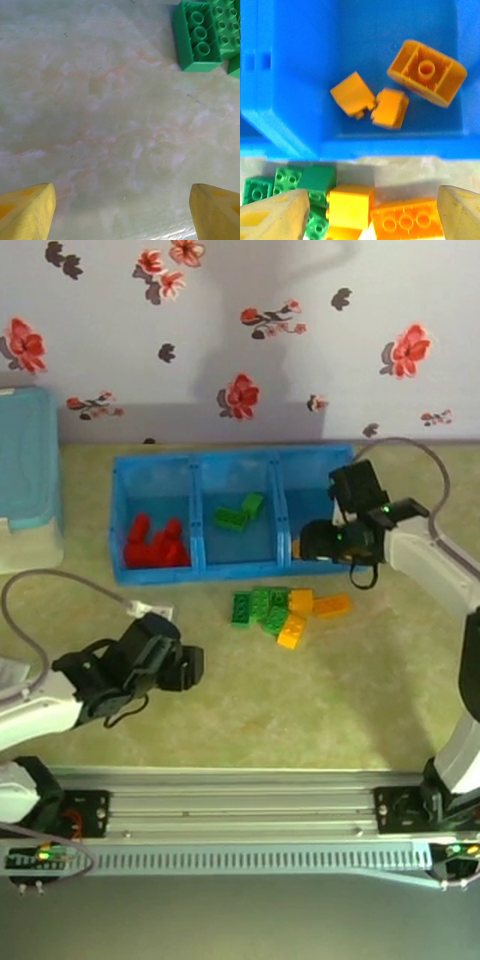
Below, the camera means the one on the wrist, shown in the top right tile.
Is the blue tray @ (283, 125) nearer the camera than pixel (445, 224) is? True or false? false
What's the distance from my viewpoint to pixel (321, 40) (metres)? 0.177 m
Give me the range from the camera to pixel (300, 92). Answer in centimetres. 14.1 cm
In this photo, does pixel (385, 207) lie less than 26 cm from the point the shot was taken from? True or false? true
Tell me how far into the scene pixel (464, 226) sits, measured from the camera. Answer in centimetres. 6.6 cm
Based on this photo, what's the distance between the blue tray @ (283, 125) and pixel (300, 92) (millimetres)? 29 mm
